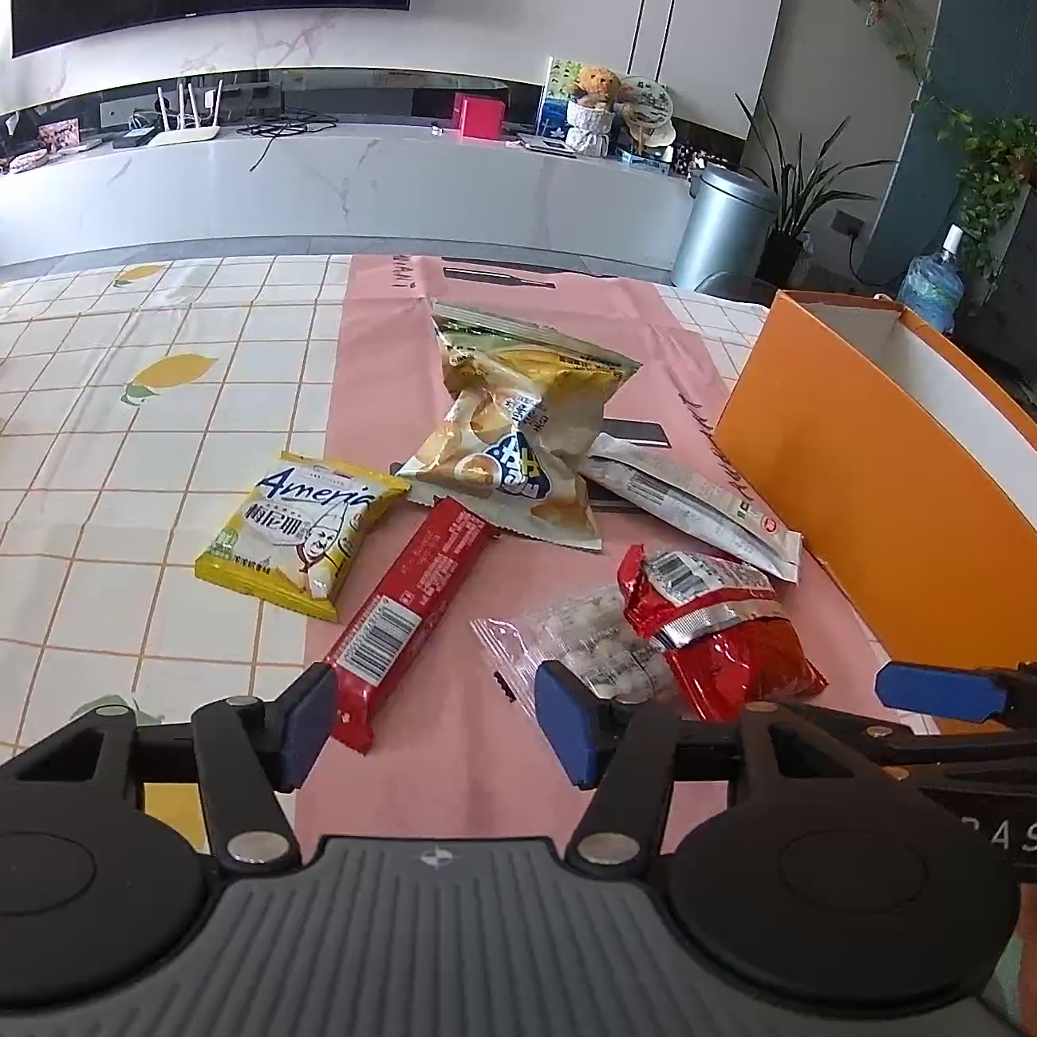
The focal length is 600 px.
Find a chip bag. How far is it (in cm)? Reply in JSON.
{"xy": [533, 390], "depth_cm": 26.2}
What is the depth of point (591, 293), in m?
0.497
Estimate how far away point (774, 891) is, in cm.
4.7
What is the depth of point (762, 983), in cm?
3.6
